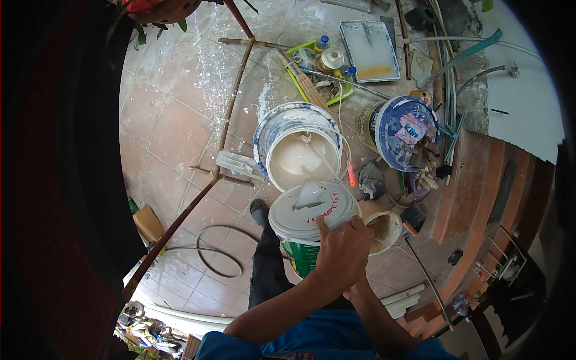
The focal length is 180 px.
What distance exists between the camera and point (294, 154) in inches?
23.85

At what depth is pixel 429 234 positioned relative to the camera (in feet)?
4.038

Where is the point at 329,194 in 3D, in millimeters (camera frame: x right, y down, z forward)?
(87, 18, 384)

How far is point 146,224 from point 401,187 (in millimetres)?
1767

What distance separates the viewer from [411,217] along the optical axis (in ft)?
3.638

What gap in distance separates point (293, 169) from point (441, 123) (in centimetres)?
113.1

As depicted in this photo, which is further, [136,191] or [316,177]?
[136,191]

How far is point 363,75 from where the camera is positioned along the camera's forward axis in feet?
2.435

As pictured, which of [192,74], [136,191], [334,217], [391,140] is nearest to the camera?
[334,217]

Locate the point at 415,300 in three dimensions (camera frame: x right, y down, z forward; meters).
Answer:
(1.527, 1.372, 1.481)

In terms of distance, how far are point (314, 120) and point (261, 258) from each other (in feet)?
1.794

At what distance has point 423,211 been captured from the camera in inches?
43.74

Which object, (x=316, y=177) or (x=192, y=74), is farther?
(x=192, y=74)

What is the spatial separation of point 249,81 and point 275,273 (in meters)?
0.895

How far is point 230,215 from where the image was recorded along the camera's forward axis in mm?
1128

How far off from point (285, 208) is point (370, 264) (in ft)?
4.356

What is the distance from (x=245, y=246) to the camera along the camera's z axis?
122.8 centimetres

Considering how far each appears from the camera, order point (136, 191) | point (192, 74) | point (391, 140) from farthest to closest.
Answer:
point (136, 191) > point (192, 74) > point (391, 140)

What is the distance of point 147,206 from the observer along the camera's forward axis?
1.080 metres

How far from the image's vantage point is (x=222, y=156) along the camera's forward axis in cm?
87.8

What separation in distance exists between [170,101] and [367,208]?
130.7cm

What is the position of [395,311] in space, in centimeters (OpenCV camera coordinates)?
(144.4, 168.3, 172.9)
